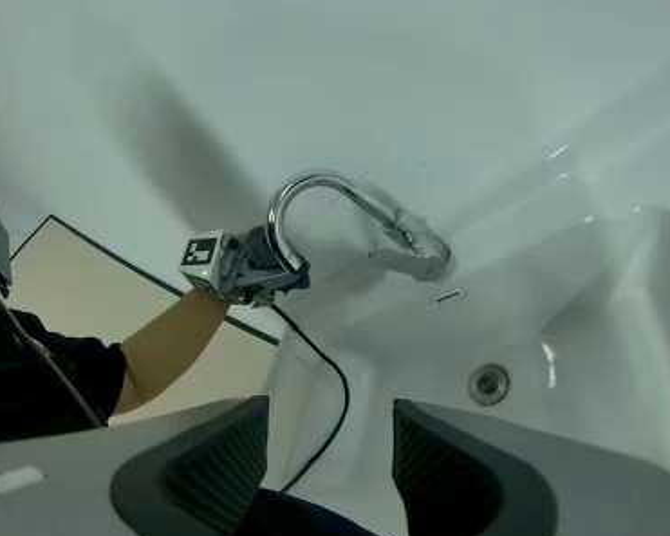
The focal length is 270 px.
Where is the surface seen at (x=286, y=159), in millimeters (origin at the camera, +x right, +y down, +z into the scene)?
(-79, -176, 422)

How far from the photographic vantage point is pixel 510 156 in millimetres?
315

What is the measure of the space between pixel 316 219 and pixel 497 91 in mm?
354

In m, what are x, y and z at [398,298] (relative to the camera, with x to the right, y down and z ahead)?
(0.108, 0.052, 0.456)

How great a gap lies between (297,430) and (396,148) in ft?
1.822

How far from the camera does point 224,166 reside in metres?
0.461

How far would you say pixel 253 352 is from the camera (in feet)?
3.184

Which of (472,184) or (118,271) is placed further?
(118,271)

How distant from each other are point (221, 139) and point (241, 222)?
0.192 meters

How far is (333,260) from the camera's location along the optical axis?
583mm

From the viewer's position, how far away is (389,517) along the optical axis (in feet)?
1.123

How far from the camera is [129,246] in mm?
795

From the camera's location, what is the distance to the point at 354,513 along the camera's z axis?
379 mm

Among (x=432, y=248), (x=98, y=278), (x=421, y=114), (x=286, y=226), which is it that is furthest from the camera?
(x=98, y=278)

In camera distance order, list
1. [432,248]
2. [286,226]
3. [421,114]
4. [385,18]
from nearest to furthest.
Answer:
[385,18]
[421,114]
[432,248]
[286,226]

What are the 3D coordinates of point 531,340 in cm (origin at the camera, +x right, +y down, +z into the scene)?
(29.2, 10.8, 34.7)

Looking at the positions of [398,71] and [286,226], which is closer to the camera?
[398,71]

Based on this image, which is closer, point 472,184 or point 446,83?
point 446,83

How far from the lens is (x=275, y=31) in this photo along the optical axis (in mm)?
275

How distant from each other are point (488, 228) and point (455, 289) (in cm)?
10.1

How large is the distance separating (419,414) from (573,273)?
1.101 ft

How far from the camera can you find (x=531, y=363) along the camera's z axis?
0.332m

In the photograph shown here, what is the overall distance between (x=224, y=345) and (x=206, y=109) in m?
0.796
